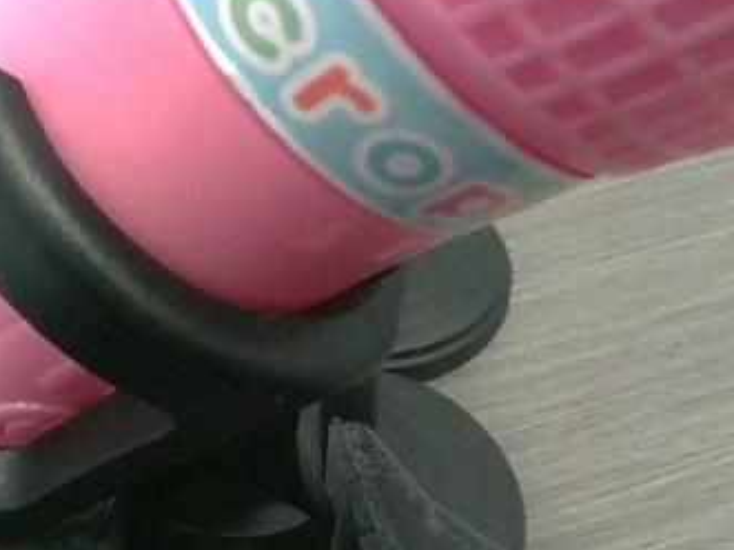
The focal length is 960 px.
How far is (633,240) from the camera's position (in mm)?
414

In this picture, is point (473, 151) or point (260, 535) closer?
point (473, 151)

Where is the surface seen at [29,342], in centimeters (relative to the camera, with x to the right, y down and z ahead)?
(-2.6, 0.5, 7.0)

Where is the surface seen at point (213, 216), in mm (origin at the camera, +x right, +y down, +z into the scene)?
(-10, -4, 63)

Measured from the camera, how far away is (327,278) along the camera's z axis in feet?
0.230

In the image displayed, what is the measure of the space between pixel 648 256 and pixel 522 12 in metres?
0.368

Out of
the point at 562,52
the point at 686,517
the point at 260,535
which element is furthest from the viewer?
the point at 686,517

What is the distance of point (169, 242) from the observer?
6.4 cm

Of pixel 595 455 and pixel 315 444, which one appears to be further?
pixel 595 455

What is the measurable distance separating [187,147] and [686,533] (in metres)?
0.289

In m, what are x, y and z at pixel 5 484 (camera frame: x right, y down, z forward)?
(-0.032, 0.019, 0.081)

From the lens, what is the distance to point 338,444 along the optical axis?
12.7cm

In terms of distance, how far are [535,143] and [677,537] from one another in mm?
280

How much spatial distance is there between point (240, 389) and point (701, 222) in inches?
15.20

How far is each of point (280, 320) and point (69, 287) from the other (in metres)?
0.016

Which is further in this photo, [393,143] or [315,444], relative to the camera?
[315,444]

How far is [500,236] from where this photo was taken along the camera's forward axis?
396mm

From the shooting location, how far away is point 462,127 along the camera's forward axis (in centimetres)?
6.0

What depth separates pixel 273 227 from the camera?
64 mm

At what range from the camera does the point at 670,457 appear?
1.097ft

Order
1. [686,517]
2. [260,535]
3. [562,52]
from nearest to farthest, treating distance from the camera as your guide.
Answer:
[562,52] < [260,535] < [686,517]

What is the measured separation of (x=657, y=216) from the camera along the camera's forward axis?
42.6 centimetres
